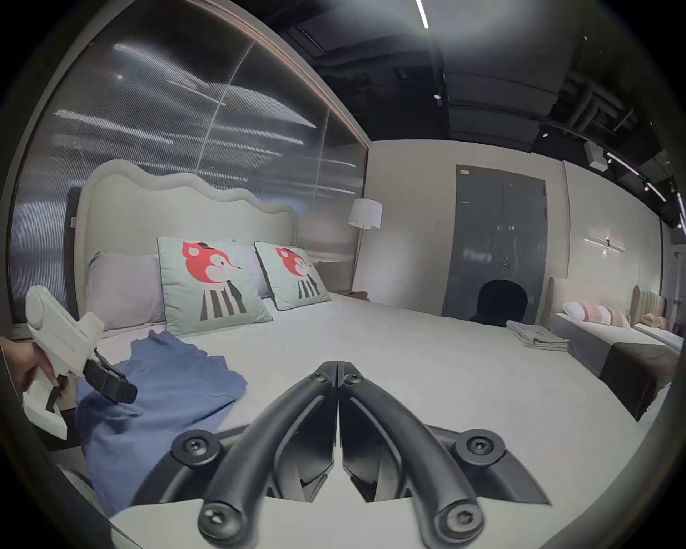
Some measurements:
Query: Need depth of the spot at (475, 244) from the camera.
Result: Its depth is about 233.2cm.
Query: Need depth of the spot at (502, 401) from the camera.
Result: Its depth is about 33.6cm.
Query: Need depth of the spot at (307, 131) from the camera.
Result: Its depth is about 165.3cm.
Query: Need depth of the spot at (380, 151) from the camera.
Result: Its depth is about 285.8cm.
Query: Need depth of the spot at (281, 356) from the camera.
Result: Its depth is about 52.5cm.
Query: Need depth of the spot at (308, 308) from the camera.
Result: Its depth is about 104.1cm.
